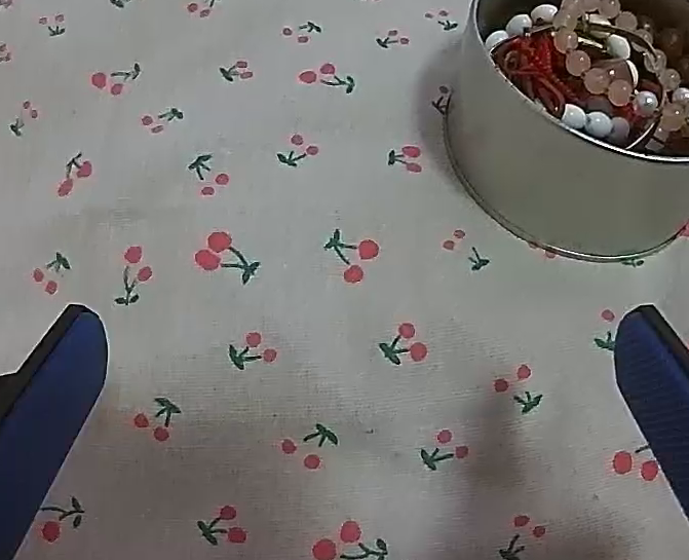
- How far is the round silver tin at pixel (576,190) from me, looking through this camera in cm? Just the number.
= 16.5
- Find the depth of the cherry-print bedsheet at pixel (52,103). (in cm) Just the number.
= 20.6
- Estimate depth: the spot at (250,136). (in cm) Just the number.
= 19.9
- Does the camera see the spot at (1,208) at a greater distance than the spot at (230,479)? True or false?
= true
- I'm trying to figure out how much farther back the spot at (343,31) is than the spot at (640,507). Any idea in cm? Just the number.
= 7.6
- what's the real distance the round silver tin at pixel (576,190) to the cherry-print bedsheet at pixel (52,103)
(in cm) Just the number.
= 17.9
